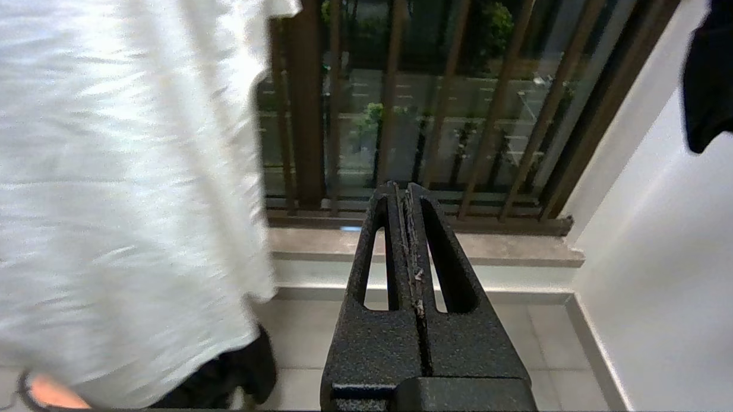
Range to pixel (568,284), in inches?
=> 49.2 in
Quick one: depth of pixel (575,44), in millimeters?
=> 823 mm
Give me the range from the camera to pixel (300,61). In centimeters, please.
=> 82.4 cm
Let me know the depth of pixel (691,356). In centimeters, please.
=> 84.6 cm
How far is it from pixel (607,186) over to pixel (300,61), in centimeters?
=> 82.1 cm
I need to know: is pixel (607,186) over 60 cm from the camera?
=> yes
